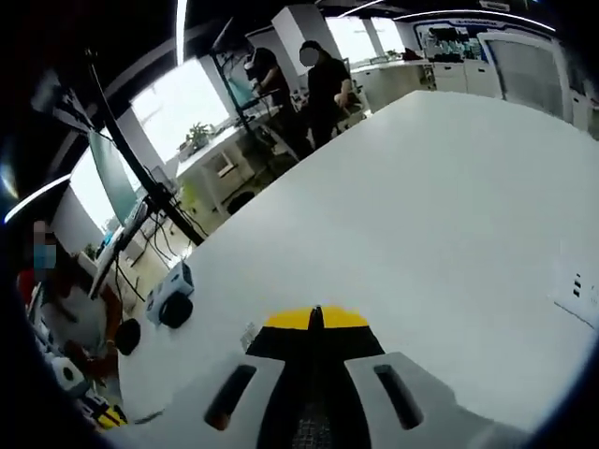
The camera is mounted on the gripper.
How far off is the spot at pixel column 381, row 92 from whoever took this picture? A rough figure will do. Around 88 inches.
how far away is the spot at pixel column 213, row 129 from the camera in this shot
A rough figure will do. About 99 inches.
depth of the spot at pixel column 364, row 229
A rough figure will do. Maybe 8 inches.
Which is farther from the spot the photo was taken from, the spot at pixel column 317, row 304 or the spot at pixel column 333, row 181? That's the spot at pixel column 333, row 181.
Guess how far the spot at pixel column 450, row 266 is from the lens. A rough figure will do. 5 inches, roughly.
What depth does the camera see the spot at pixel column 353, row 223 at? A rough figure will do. That's 9 inches.
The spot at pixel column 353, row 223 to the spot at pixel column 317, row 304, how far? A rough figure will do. My estimate is 4 inches.
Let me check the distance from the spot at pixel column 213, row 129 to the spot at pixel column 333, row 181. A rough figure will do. 116 inches or so.
